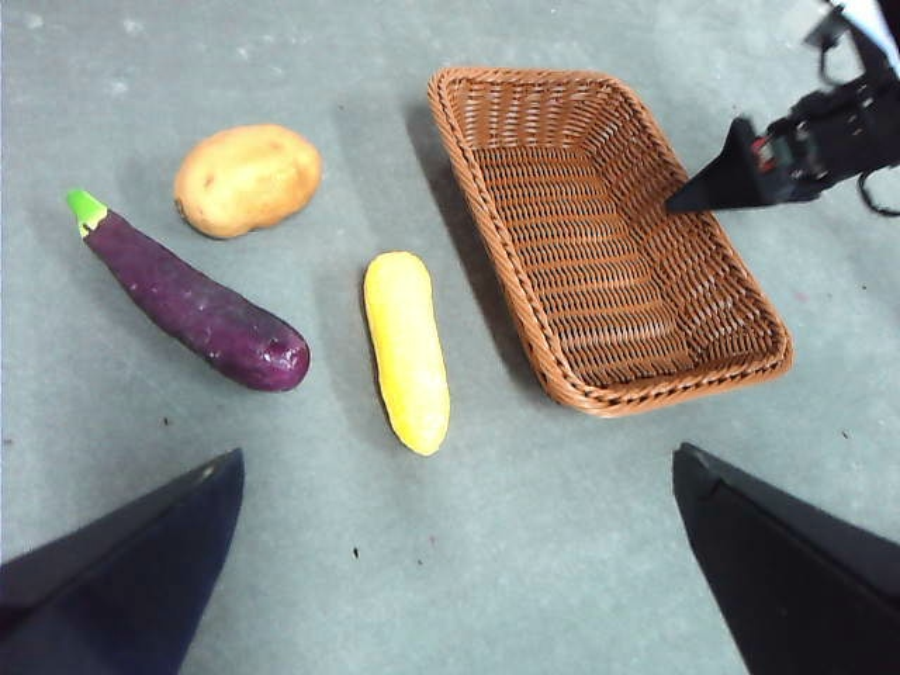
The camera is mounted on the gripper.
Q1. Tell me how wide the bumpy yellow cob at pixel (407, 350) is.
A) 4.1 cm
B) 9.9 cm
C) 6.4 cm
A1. A)

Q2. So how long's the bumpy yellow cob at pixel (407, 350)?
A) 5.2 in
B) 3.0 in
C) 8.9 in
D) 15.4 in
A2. A)

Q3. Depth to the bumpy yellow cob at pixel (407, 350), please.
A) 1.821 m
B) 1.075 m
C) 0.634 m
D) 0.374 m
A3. D)

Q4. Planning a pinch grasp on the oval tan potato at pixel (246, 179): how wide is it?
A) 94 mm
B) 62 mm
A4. B)

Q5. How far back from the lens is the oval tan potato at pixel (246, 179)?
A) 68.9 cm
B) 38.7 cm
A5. B)

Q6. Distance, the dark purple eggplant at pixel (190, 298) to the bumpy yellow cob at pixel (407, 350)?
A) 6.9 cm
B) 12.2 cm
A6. B)

